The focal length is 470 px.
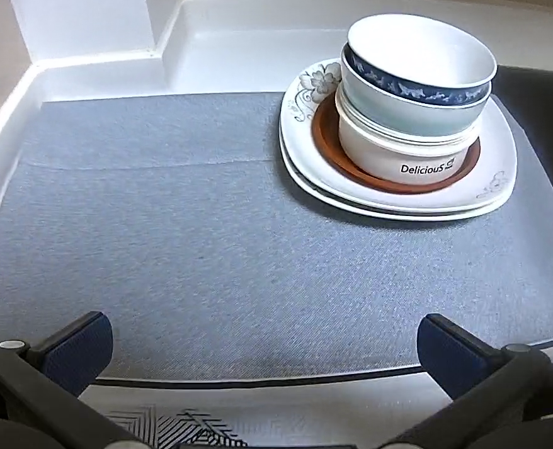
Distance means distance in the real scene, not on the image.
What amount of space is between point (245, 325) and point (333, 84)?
0.827 feet

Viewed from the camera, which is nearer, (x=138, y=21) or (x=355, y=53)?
(x=355, y=53)

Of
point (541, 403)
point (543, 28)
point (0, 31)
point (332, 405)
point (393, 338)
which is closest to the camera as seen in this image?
point (541, 403)

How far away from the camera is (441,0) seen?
0.52 meters

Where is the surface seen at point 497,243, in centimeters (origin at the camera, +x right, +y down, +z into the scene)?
(17.3, 1.6, 33.6)

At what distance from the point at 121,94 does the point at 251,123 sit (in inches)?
6.06

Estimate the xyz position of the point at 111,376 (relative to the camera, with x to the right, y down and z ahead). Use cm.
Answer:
(-10.7, 10.0, 28.0)

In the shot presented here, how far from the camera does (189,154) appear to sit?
1.331 ft

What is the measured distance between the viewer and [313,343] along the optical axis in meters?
0.29

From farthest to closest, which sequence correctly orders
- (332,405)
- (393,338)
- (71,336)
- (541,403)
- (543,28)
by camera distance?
(543,28), (393,338), (332,405), (71,336), (541,403)

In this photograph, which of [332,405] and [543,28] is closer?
[332,405]

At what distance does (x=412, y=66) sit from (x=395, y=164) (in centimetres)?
7.9

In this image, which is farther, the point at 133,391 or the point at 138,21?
the point at 138,21

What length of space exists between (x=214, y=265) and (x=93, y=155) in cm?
17.0

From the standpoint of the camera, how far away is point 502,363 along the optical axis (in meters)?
0.10

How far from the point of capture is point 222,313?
309 mm

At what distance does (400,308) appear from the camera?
0.31m

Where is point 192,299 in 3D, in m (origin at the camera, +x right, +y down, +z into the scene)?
(-0.058, 0.052, 0.317)

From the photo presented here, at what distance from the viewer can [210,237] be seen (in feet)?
1.15

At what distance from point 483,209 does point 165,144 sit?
0.909 feet

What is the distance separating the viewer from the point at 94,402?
267mm

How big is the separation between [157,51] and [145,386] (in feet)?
1.08

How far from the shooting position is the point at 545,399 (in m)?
0.08
